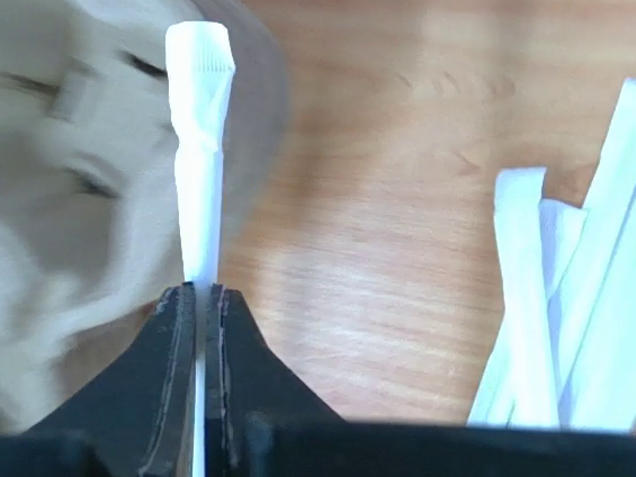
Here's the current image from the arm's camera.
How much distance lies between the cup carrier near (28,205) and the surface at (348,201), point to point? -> 10.9 centimeters
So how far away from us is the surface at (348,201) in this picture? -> 25.8 centimeters
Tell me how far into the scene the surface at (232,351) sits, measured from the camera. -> 10.4 centimeters
